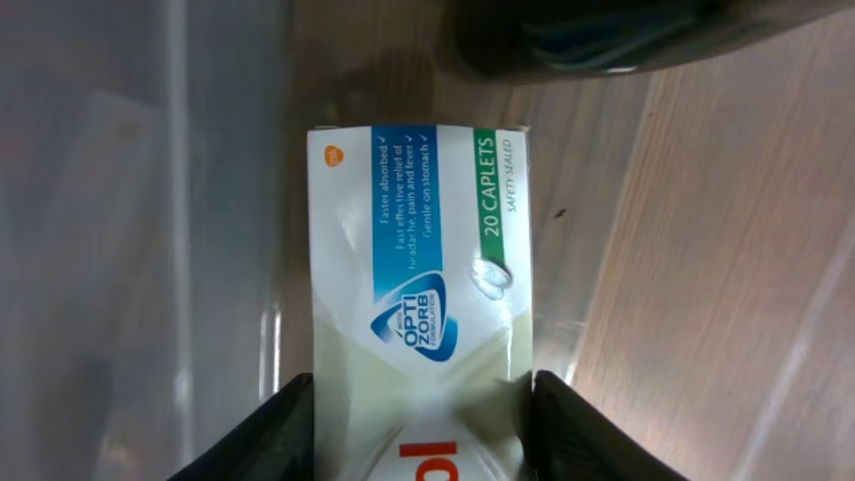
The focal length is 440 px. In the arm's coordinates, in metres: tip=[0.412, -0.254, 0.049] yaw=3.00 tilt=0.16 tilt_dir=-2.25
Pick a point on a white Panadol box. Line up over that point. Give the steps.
White Panadol box: pixel (420, 245)
Where the gripper would land: (425, 394)
Error right in the picture ≈ -0.002 m
Error up in the picture ≈ 0.033 m
Picture right, in the arm's axes = (cos(yaw), sin(yaw)) = (cos(3.00), sin(3.00)) = (-0.990, 0.141)
Picture up, in the arm's axes = (-sin(yaw), cos(yaw)) = (-0.141, -0.990)
Move = error right * picture right + error up * picture up = -0.002 * (-0.990, 0.141) + 0.033 * (-0.141, -0.990) = (-0.003, -0.033) m
Target = tip + move = (0.412, -0.254) + (-0.003, -0.033) = (0.409, -0.287) m
Distance to move = sqrt((-0.003)^2 + (-0.033)^2) = 0.033 m
Lined up to begin with (within 0.02 m)? 0.033 >= 0.02, so no
